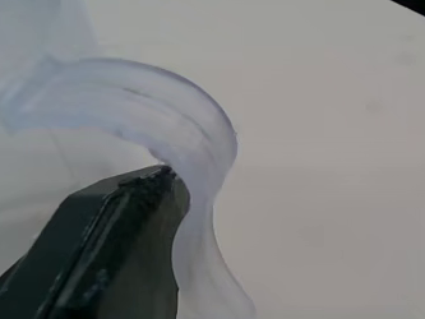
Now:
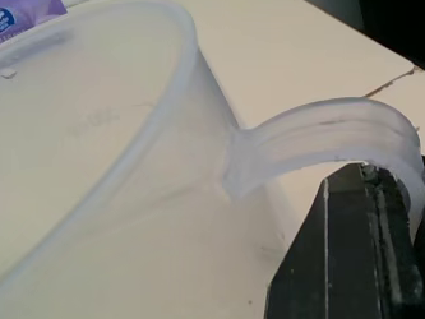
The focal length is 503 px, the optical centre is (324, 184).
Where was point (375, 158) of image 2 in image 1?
moved
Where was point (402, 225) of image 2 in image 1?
on the gripper
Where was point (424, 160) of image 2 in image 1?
on the gripper
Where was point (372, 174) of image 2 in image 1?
on the gripper
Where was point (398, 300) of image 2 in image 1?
on the gripper
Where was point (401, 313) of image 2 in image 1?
on the gripper
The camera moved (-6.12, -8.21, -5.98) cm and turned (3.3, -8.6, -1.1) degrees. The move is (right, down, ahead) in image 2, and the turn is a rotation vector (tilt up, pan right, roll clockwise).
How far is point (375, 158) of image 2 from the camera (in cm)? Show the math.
Same point in image 1: it moved, so can't triangulate
Depth ≈ 7.6 cm
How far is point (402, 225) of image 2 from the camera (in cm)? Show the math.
Same point in image 1: it moves with the camera, so can't triangulate
Depth ≈ 7.0 cm
